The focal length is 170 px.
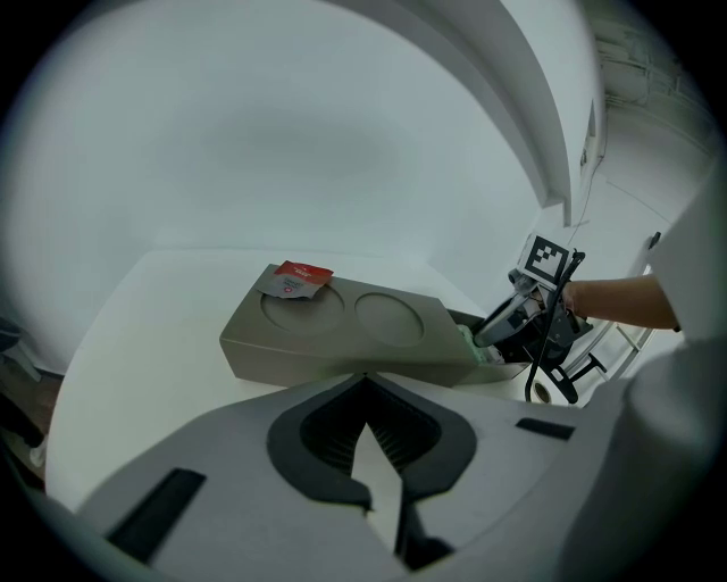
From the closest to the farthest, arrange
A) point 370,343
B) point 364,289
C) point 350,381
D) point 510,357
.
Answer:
point 350,381 < point 370,343 < point 364,289 < point 510,357

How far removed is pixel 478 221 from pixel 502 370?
619mm

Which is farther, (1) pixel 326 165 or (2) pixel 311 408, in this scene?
(1) pixel 326 165

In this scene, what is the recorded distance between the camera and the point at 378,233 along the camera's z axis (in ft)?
1.504

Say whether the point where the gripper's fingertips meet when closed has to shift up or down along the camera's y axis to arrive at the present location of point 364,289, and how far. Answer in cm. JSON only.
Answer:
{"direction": "up", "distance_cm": 5.5}

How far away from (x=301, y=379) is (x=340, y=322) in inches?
2.47

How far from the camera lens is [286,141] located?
9.73 inches

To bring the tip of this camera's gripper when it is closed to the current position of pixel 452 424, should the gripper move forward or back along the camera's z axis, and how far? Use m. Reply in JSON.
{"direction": "back", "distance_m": 0.061}

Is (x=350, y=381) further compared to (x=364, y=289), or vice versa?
(x=364, y=289)

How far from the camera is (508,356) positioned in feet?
0.880

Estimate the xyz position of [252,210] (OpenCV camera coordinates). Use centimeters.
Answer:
(-22.8, -16.4, 29.8)

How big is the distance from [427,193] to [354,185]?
0.733ft

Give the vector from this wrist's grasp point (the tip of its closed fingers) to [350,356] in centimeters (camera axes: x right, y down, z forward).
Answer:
(-1.9, -0.1, 2.0)

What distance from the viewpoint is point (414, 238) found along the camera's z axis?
0.517 metres

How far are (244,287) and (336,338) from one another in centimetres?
20.1

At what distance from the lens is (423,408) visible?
61 millimetres

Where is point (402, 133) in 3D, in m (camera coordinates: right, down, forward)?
(0.091, -0.367, 0.312)

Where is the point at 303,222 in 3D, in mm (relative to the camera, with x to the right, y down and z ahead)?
(-135, -154, 360)

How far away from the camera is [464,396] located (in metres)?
0.067

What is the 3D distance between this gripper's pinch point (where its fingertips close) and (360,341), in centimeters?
3.8

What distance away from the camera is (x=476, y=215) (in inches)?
22.54

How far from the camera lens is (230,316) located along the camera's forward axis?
0.191 m

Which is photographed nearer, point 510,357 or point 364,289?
point 364,289

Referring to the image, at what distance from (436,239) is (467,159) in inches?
11.13

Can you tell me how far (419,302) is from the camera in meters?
0.228

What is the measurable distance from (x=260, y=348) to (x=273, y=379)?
0.046 metres

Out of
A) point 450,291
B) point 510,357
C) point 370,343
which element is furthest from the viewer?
point 450,291
